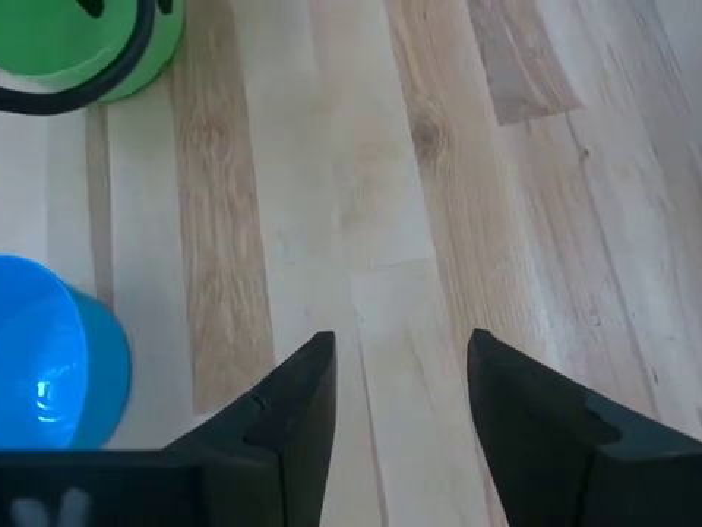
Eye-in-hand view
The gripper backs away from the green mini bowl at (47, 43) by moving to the right.
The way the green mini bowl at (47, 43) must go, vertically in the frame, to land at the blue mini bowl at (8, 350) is down.
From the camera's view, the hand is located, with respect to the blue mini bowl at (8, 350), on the right.
